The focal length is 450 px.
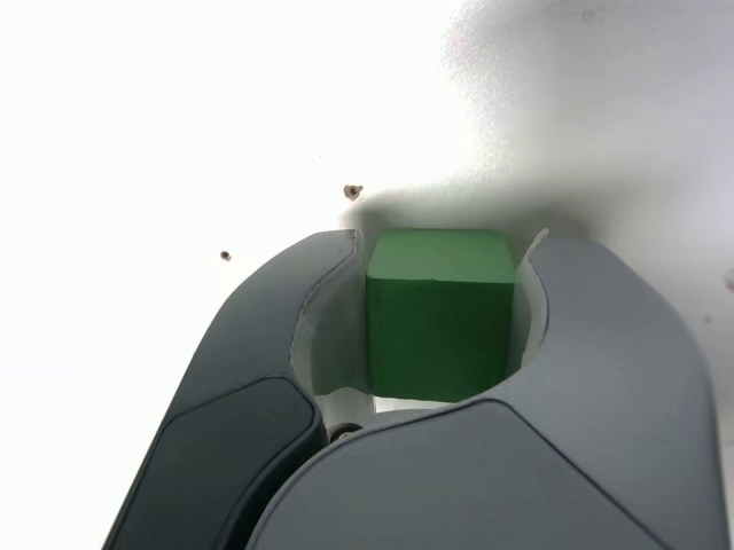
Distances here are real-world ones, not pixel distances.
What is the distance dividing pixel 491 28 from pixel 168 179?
0.118m

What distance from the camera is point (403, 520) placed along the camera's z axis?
0.051m

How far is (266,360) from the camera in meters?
0.078

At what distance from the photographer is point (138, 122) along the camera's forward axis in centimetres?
15.4

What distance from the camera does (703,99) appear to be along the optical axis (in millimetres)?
120

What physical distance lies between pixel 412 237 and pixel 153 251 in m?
0.104

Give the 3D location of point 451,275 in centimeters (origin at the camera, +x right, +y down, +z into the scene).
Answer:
(2.2, 0.0, 11.3)

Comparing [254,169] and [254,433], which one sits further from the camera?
[254,169]

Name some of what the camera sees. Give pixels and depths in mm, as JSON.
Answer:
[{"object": "cube", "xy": [438, 313], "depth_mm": 113}]

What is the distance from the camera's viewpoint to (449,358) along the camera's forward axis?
0.117 meters

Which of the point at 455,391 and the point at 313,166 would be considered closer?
the point at 455,391

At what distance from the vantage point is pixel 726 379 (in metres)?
0.154

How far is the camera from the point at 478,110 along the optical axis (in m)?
0.132

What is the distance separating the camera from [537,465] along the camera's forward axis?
5.4 centimetres

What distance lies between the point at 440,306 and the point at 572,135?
0.067 metres

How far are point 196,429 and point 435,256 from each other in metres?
0.079

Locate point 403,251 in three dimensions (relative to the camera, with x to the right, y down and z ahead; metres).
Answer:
(0.012, -0.007, 0.130)

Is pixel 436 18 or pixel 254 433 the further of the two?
pixel 436 18
